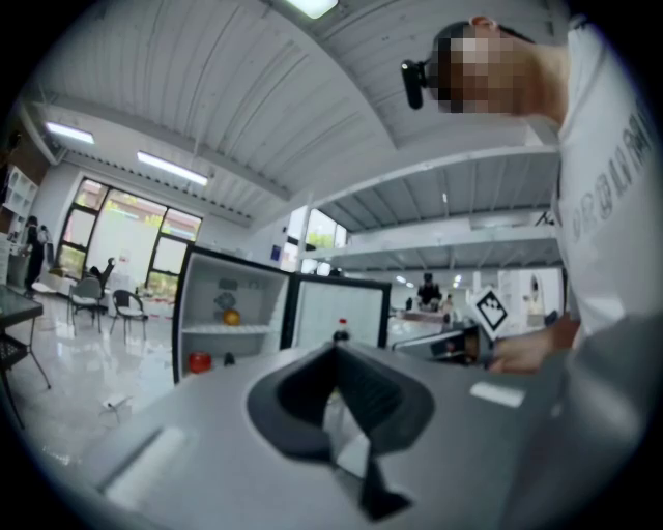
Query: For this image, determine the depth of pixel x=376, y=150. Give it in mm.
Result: Maybe 1548 mm.
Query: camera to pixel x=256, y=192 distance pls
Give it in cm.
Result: Its depth is about 267.2 cm.
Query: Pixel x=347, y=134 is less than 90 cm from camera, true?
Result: Nope.
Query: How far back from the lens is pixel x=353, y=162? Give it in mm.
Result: Its depth is about 1769 mm.
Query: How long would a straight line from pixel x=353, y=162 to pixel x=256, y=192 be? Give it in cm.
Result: They're about 196.3 cm apart.
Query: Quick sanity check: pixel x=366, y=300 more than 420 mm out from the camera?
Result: Yep.
